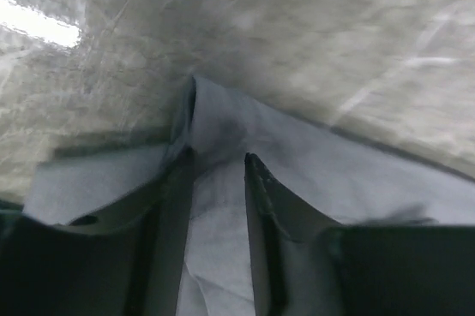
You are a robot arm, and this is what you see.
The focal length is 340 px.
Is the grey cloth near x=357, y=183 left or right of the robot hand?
Right, I think.

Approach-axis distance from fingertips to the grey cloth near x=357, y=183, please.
Roughly 10 mm ahead of the tips.

